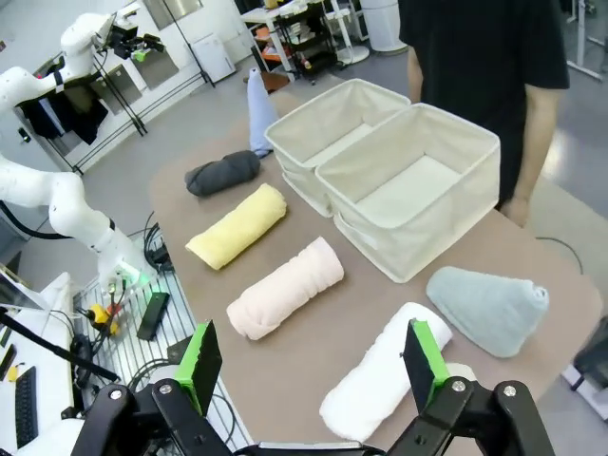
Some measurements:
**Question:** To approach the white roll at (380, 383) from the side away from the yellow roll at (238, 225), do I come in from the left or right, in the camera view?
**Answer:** right

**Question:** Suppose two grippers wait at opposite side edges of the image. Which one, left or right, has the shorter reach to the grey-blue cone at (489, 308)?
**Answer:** right

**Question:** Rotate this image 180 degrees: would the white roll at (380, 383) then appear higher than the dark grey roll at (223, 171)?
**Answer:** yes

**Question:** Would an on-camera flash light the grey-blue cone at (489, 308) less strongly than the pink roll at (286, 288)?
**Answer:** no

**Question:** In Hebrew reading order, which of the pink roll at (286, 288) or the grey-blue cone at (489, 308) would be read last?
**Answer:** the pink roll

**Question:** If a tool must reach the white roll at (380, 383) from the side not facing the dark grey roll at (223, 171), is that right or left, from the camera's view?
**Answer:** right

